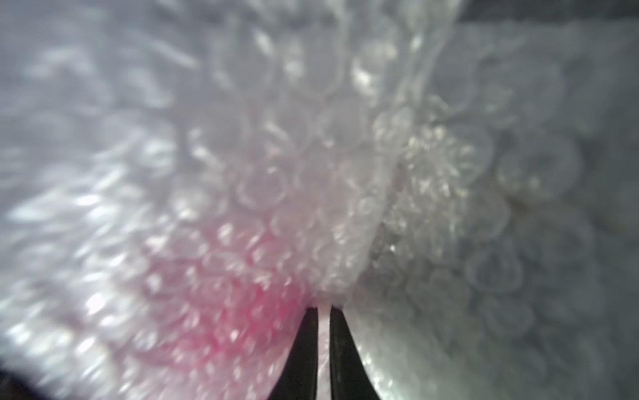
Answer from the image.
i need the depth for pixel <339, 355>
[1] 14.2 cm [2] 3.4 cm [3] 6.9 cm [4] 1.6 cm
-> 3
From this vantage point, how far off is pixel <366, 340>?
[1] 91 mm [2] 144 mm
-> 1
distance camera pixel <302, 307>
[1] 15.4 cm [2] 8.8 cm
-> 2
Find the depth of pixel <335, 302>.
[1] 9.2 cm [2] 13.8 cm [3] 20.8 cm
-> 1
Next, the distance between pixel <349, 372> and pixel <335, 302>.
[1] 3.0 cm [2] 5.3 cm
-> 1
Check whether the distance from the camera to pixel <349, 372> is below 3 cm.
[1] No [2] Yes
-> 1
